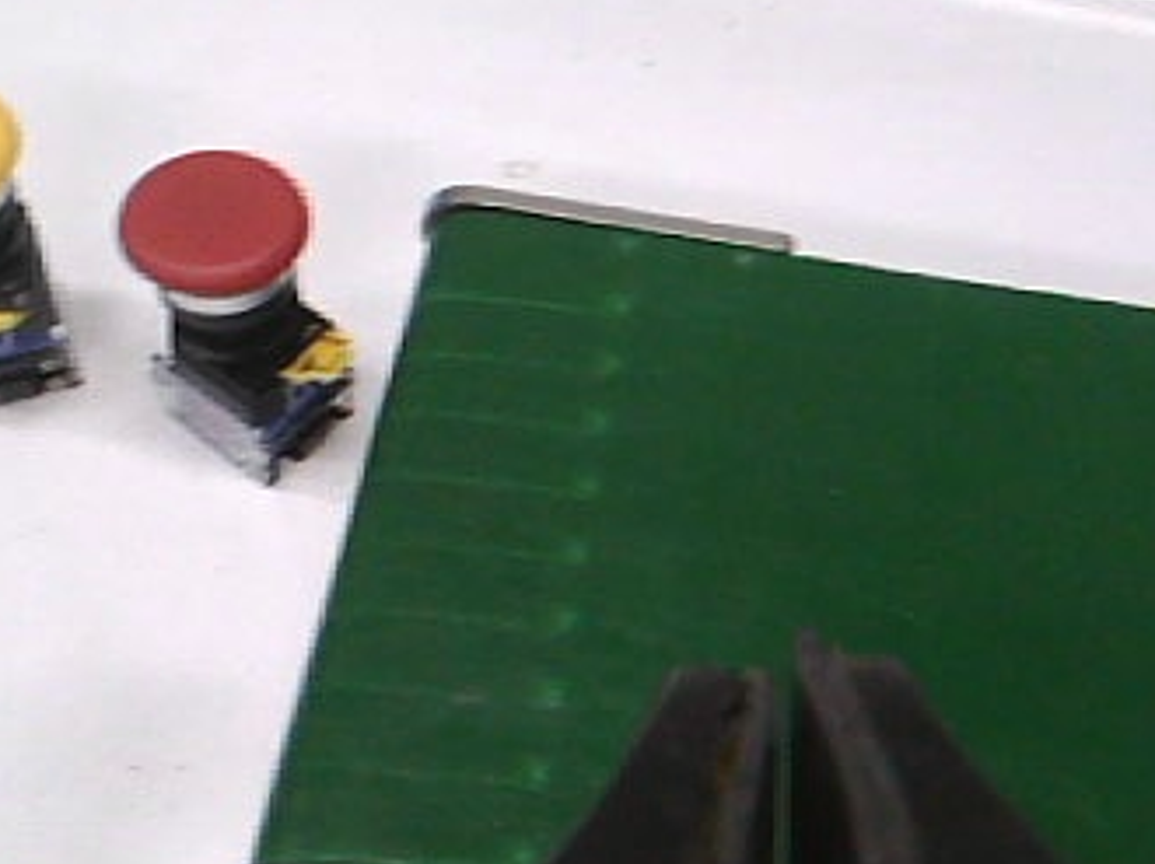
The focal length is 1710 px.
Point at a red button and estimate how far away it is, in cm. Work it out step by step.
Position in the image: (218, 215)
Edges: (120, 223), (306, 223)
Span in the image = 306 - 120 = 186 px
Real span: about 3.6 cm
Depth = focal length * real span / span in the image = 1710 * 3.6 / 186 = 33.1 cm
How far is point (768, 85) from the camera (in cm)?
49.5
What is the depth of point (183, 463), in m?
0.403
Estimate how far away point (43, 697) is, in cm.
36.8
